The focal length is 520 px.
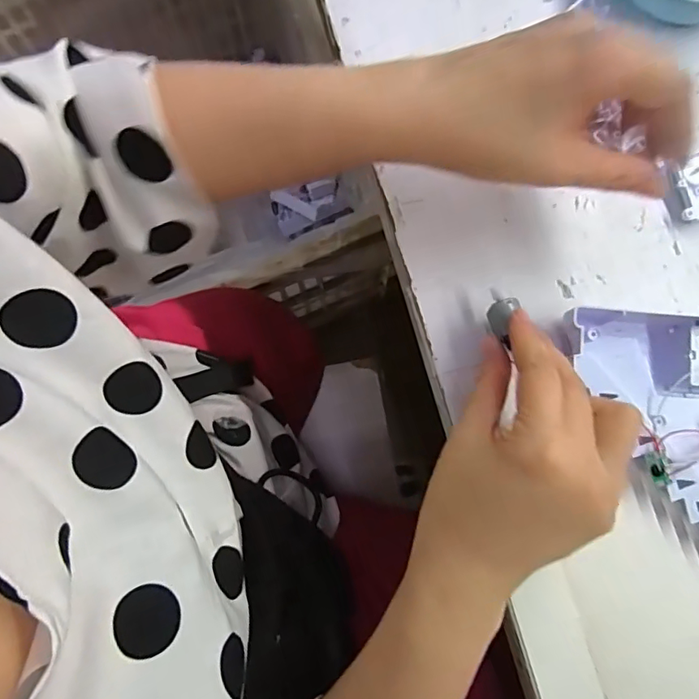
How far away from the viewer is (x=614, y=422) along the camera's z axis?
0.232 m

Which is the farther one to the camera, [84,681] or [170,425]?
[170,425]

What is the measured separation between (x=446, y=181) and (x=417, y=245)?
0.150ft

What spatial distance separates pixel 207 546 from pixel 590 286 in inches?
11.12

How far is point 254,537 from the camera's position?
392 millimetres

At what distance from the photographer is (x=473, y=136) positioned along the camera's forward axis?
0.235m

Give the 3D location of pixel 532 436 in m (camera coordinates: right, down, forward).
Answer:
(0.077, 0.037, 0.213)

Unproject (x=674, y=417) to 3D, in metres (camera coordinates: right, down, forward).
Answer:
(0.175, 0.037, 0.273)

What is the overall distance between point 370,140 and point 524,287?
12.7cm

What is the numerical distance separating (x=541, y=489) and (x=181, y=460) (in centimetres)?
20.6

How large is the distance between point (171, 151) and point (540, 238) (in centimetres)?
21.8

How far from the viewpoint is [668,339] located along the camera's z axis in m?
0.294

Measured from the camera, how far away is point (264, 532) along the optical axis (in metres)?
0.395

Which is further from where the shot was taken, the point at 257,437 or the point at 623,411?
the point at 257,437

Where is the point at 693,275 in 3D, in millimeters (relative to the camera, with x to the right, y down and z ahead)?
(208, -44, 308)

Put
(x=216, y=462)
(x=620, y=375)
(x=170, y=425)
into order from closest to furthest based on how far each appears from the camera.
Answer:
(x=620, y=375), (x=170, y=425), (x=216, y=462)

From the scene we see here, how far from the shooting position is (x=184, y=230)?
1.093ft

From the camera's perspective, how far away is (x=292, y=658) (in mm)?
336

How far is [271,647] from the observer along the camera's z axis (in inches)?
13.31

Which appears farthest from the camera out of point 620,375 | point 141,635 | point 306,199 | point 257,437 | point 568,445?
point 306,199

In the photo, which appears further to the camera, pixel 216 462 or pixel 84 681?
pixel 216 462

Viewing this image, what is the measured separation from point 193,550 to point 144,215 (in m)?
0.193

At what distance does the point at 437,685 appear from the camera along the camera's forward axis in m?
0.256
